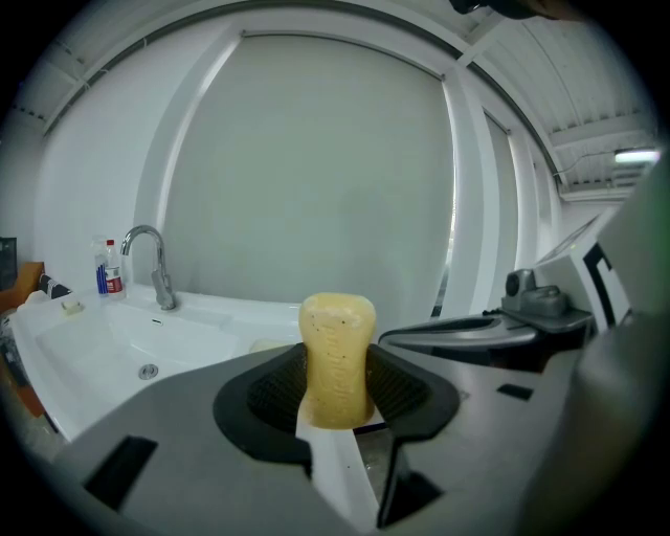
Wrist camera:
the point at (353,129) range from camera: 63 cm
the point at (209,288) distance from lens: 60 cm
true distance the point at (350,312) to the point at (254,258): 64 cm
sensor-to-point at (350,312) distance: 9 cm
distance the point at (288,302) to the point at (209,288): 37 cm
